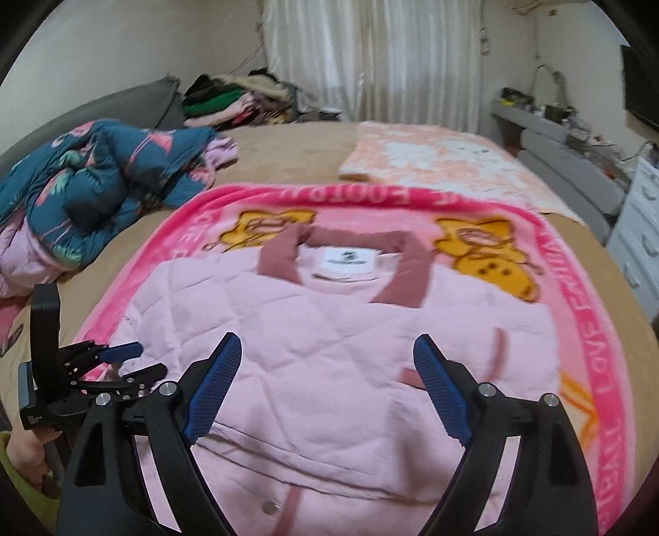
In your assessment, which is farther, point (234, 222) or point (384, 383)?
point (234, 222)

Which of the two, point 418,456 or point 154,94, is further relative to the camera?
point 154,94

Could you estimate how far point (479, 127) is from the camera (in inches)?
77.74

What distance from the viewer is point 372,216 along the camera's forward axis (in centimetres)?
47.2

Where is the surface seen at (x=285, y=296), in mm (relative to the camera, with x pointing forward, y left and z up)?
(246, 42, -25)

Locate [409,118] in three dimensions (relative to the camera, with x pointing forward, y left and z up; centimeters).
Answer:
(210.3, -81.9, 151.2)

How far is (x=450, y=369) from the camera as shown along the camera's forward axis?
3.35 inches

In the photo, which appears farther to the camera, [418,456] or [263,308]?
[263,308]

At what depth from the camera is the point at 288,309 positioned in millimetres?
232

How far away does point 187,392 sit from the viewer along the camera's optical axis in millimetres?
71

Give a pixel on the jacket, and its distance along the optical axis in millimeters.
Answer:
(330, 330), 214 millimeters

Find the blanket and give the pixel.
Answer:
(585, 330)

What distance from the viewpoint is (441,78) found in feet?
5.68

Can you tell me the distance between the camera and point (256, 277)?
0.906ft

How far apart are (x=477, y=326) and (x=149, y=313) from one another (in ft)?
1.18

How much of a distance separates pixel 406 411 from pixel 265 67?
2.81 meters

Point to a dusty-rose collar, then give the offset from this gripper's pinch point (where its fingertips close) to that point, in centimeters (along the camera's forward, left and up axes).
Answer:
[342, 243], offset (26.0, -2.2, 7.8)

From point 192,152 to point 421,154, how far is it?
79.7cm

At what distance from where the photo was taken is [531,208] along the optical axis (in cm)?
49.0

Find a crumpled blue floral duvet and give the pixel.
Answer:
(103, 177)

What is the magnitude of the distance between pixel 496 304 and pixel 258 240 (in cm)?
40.2
